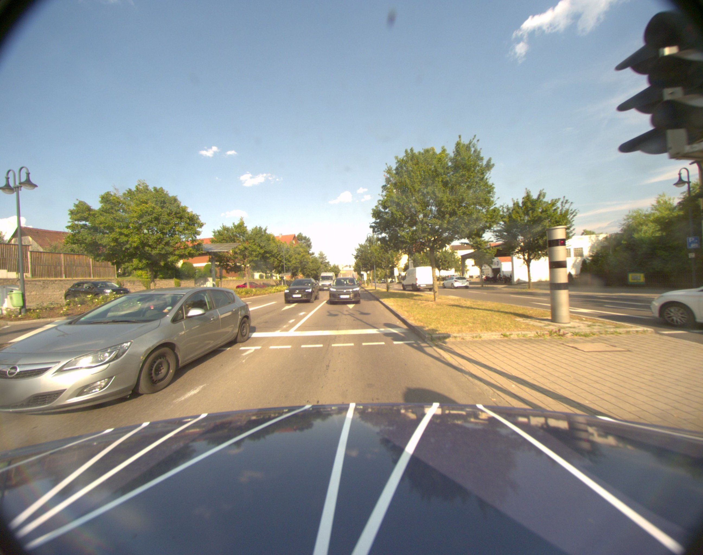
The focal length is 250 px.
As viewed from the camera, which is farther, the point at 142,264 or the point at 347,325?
the point at 142,264

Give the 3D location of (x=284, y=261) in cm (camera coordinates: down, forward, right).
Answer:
(-279, 3766, -1040)

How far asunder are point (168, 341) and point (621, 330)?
985 centimetres

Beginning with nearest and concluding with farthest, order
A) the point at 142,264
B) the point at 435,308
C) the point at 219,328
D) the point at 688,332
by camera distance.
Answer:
the point at 219,328
the point at 688,332
the point at 435,308
the point at 142,264

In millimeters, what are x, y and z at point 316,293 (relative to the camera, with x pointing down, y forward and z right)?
(970, 17731, -2608)

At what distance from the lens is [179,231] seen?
16322 mm

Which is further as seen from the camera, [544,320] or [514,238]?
[514,238]

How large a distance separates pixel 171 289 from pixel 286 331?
31.7m

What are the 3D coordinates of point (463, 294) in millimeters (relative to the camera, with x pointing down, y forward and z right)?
(1168, 19578, 8754)

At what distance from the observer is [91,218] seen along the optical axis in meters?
14.3

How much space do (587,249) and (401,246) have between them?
28.3m

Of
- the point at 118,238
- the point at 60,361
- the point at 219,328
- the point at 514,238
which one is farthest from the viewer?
the point at 514,238

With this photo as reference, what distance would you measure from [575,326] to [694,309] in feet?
7.30

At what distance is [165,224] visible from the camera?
620 inches

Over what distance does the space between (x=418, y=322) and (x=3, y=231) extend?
4336cm

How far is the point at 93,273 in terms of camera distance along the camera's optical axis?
26.1 m

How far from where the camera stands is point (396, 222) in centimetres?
1117

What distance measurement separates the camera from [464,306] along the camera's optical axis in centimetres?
1144

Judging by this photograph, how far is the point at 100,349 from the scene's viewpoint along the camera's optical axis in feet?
10.3

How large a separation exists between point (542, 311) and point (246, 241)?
82.2ft

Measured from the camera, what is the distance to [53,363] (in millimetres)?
2837

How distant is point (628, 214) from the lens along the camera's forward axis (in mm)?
24499

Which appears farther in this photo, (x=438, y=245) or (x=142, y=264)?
(x=142, y=264)
